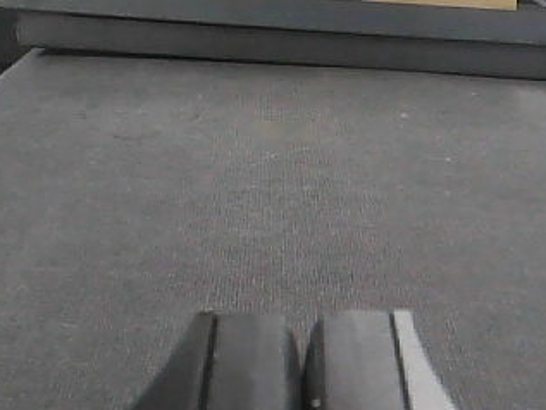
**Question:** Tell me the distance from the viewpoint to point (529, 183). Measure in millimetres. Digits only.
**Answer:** 639

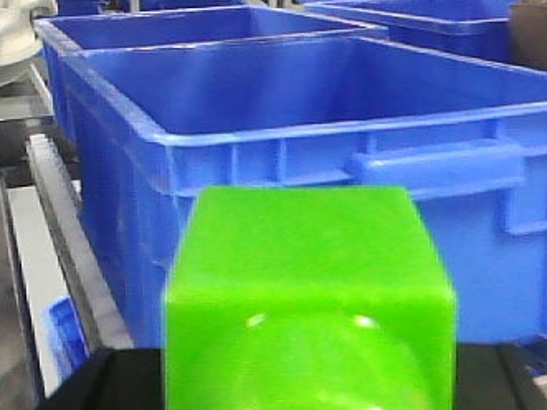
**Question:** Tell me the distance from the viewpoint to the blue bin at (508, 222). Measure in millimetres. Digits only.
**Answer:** 539

